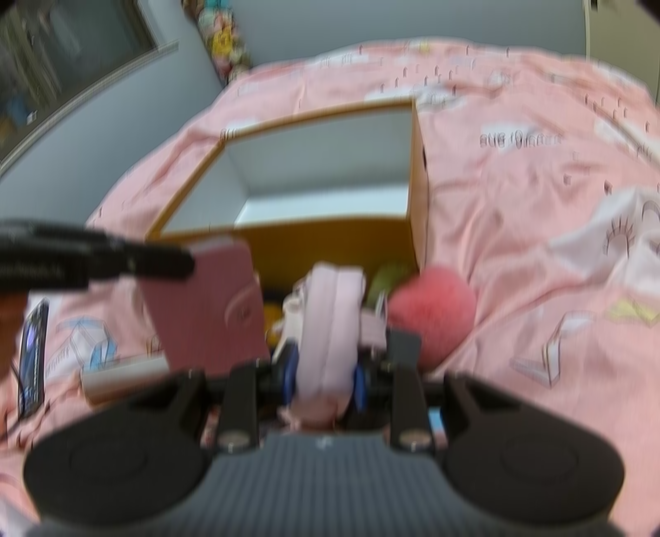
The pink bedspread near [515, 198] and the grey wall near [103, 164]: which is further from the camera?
The grey wall.

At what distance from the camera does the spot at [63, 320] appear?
26.8cm.

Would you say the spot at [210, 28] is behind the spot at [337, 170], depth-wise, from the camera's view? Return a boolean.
True

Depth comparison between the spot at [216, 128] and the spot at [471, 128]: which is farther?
The spot at [216, 128].

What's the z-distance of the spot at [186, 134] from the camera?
61.0cm.

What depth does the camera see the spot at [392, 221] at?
21.0cm.

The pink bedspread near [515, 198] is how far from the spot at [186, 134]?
66.8cm.

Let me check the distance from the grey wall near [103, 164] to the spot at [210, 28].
123.5cm.

